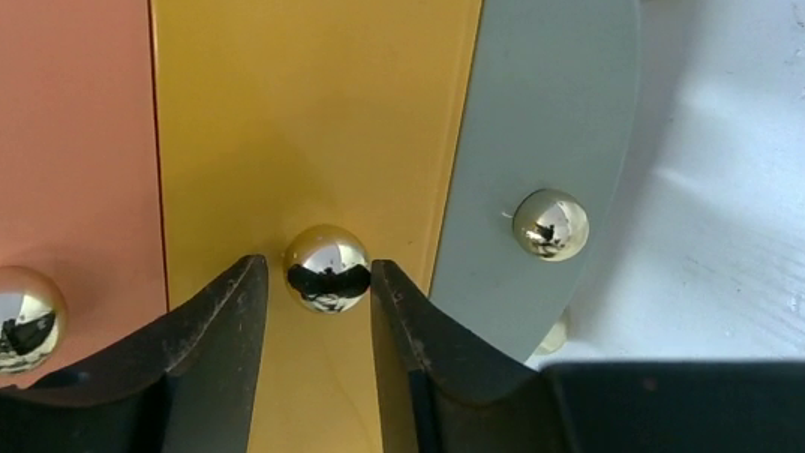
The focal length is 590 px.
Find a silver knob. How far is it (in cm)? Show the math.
Position in the image: (11, 311)
Edge pixels: (8, 267), (8, 374)
Size in pixels = 374 - 267 = 107 px
Actual size ≈ 2.3 cm
Distance from the camera = focal length * actual size / size in pixels = 590 * 2.3 / 107 = 12.7 cm
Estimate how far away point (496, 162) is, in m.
0.170
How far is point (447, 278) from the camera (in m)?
0.183
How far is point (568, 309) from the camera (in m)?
0.261
